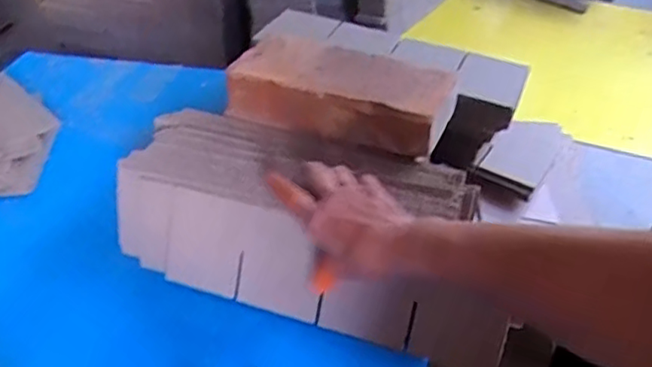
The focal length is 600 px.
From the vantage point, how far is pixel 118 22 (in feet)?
5.630

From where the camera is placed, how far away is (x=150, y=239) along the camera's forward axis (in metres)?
0.643

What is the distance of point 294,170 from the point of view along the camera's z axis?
1.954ft

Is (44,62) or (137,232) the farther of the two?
(44,62)

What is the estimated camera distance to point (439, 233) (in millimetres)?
438

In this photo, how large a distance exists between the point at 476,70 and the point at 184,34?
109.9 centimetres

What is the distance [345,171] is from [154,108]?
50.1 centimetres

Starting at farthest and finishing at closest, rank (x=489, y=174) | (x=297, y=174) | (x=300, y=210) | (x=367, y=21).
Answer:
(x=367, y=21)
(x=489, y=174)
(x=297, y=174)
(x=300, y=210)

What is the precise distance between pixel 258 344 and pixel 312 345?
50 mm

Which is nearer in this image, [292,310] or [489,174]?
[292,310]

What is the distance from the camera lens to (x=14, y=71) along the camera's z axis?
1015mm

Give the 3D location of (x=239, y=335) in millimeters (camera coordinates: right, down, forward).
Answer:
(-83, 145, 573)

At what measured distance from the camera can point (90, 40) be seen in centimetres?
177.4

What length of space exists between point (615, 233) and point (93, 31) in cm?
169.3

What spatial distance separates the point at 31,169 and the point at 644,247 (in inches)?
28.68

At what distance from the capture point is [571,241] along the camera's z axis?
0.376 metres

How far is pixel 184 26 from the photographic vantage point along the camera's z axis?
1693 mm

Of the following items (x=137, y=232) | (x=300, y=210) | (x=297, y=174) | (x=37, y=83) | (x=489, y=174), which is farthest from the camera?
(x=37, y=83)

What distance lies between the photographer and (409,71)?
688mm

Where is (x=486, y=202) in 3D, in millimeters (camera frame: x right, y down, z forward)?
(203, 24, 762)

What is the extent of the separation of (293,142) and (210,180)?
0.355 ft

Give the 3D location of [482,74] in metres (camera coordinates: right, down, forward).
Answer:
(0.213, -0.149, 0.823)

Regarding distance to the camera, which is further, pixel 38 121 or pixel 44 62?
pixel 44 62
